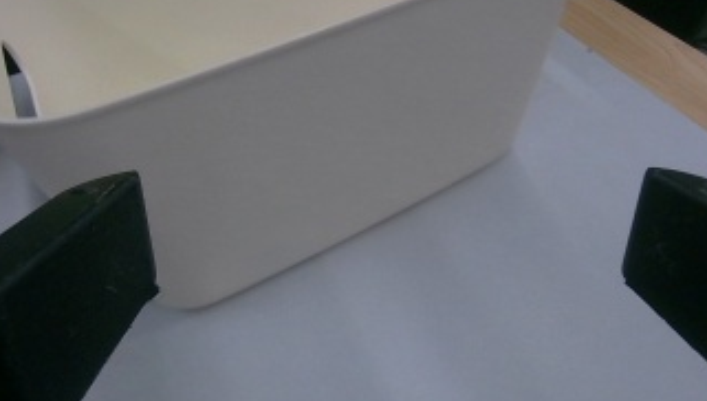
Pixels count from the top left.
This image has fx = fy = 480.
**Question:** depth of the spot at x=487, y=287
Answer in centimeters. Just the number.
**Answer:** 25.6

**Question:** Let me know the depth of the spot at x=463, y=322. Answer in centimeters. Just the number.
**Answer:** 24.5

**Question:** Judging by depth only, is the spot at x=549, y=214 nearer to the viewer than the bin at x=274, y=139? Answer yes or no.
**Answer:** no

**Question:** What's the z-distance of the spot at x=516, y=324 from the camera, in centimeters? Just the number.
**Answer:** 24.2

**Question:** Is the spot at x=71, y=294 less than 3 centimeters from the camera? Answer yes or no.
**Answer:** no

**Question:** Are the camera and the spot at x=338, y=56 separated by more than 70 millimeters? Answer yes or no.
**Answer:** yes

